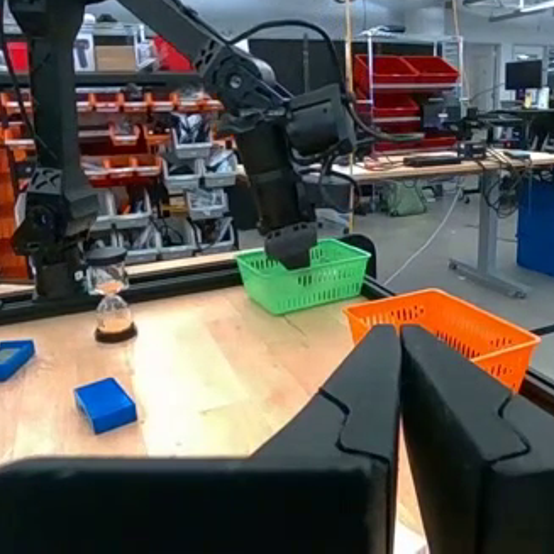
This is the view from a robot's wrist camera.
Q: What two moves in the plane at right angles to the fingers would put the TCP in line with the dark blue block seen at x=107, y=407? Tell me briefly.
A: About 20.5 cm to the left and 21.7 cm down.
Q: After a 60 cm push forward along its pointing axis, is the end effector still shy of the dark blue block seen at x=107, y=407?
A: No.
